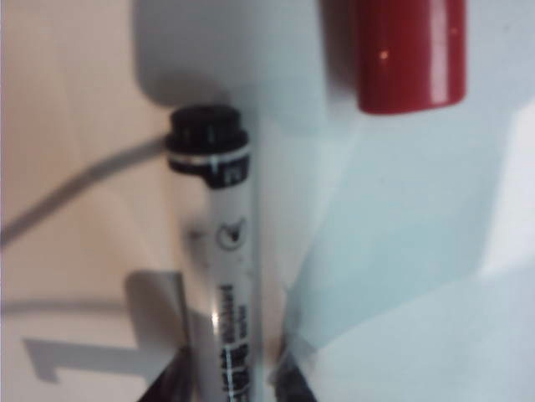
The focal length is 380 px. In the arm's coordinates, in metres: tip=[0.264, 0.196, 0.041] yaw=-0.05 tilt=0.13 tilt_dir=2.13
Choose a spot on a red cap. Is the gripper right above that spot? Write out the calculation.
Red cap: pixel (409, 55)
Where the gripper would land: (236, 348)
Offset right in the image ≈ 0.029 m
Offset up in the image ≈ 0.071 m
Image right, in the arm's axes = (cos(yaw), sin(yaw)) = (cos(-0.05), sin(-0.05)) = (0.999, -0.050)
Image up, in the arm's axes = (-sin(yaw), cos(yaw)) = (0.050, 0.999)
Move = offset right × image right + offset up × image up = 0.029 × (0.999, -0.050) + 0.071 × (0.050, 0.999) = (0.033, 0.069) m
Target = tip + move = (0.264, 0.196) + (0.033, 0.069) = (0.297, 0.265) m
Distance to move = √(0.033² + 0.069²) = 0.076 m
Lined up (within 0.02 m)? 0.076 ≥ 0.02, so no
